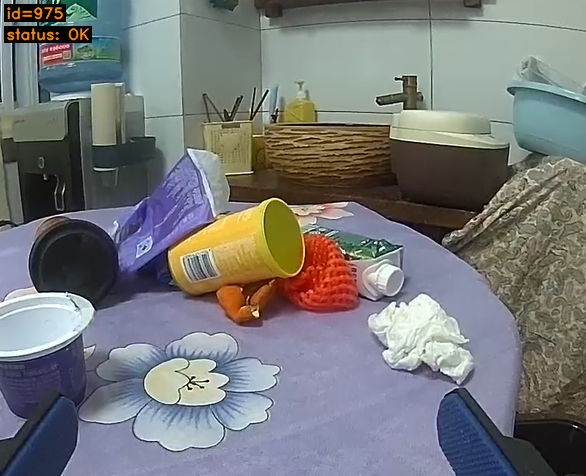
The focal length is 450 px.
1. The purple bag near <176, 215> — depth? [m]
0.437 metres
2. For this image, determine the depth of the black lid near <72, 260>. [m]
0.383 metres
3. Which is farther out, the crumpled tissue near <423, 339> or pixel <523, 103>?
Pixel <523, 103>
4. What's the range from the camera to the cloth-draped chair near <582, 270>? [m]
0.736 metres
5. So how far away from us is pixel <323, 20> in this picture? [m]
1.363 metres
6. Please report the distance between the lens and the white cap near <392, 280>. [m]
0.413 metres
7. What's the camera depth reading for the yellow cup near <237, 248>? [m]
0.384 metres
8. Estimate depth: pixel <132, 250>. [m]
0.458 metres
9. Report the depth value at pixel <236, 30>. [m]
1.364 metres
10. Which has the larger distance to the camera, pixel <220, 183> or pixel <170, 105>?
Pixel <170, 105>
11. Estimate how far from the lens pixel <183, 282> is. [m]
0.421 metres
